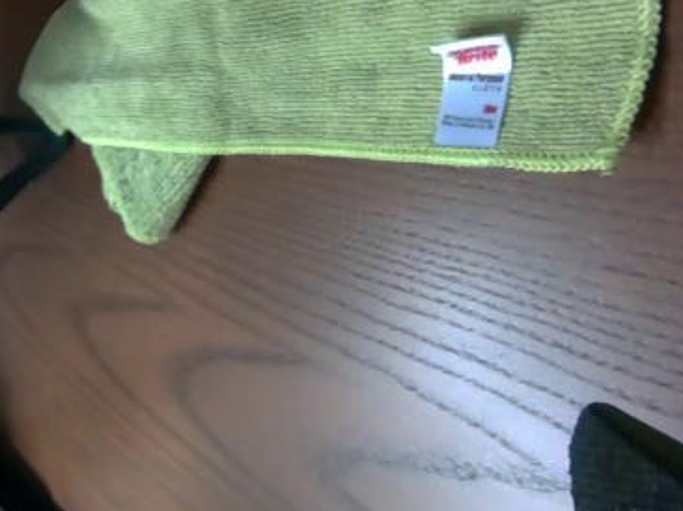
Query: Would cropping away the left half of this picture keep the white tag at <478, 60> in view?
Result: yes
Query: To centre the white tag at <478, 60> in the frame, would a left or right pan of the camera help?
Result: right
